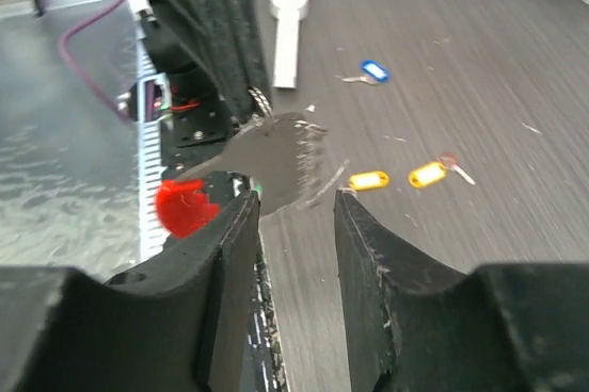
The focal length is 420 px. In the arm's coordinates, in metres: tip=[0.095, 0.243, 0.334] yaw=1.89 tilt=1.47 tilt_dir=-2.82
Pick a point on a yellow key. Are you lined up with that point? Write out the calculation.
Yellow key: at (431, 172)
Where the gripper would land if it went straight down: (310, 350)
Error right in the picture ≈ 0.152 m
Error up in the picture ≈ 0.197 m
Picture right, in the arm's axes = (cos(yaw), sin(yaw)) = (cos(1.89), sin(1.89)) = (-0.314, 0.949)
Picture up, in the arm's axes = (-sin(yaw), cos(yaw)) = (-0.949, -0.314)
Move = error right * picture right + error up * picture up = 0.152 * (-0.314, 0.949) + 0.197 * (-0.949, -0.314) = (-0.235, 0.082) m
Goal = tip + move = (0.095, 0.243) + (-0.235, 0.082) = (-0.140, 0.325) m
Length of the move = sqrt((-0.235)^2 + 0.082^2) = 0.249 m
Lined up (within 0.02 m)? 0.249 >= 0.02, so no
